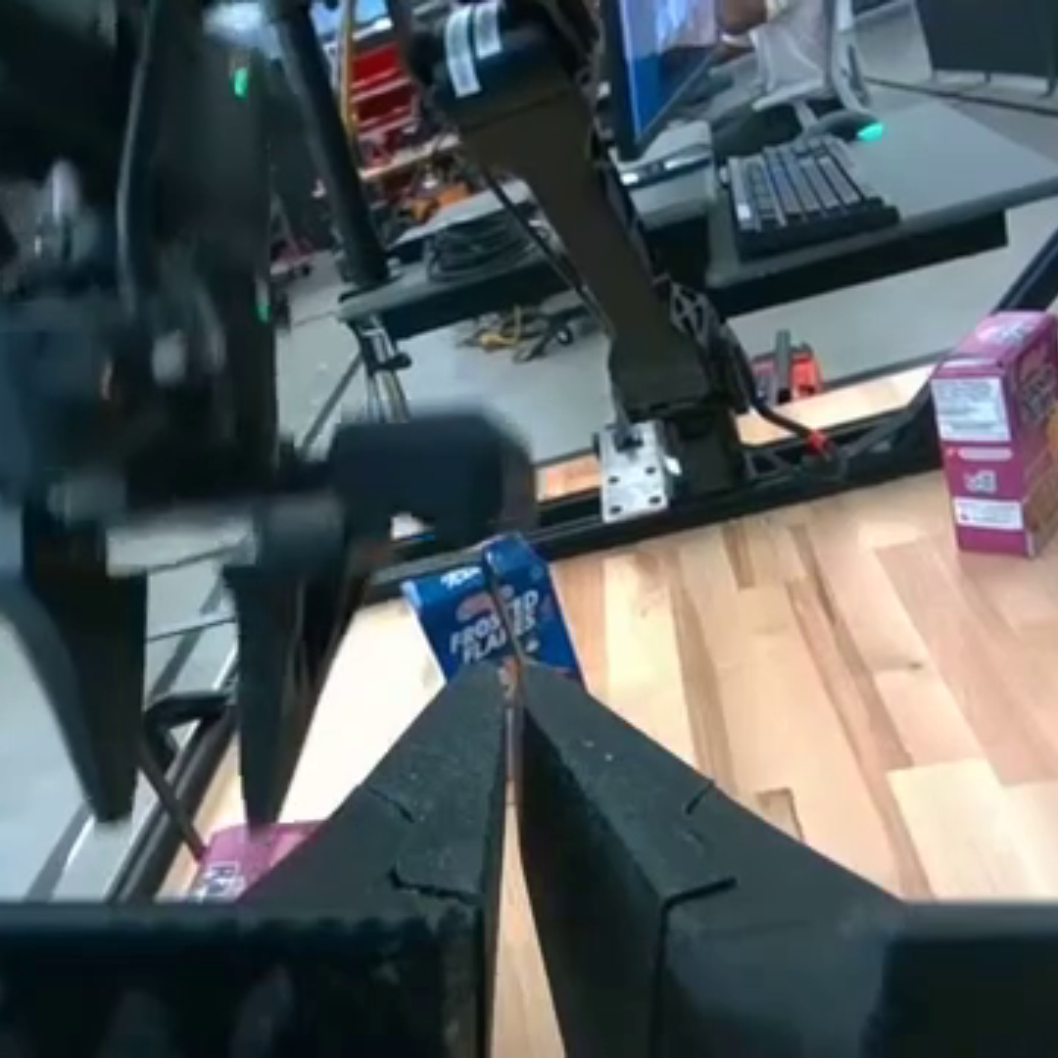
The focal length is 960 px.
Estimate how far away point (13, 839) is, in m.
2.31
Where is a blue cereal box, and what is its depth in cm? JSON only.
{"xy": [448, 598], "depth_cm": 49.7}
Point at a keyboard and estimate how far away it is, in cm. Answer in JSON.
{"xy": [806, 204], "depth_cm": 105.5}
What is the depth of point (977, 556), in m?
0.57
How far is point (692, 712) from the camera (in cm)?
53.6
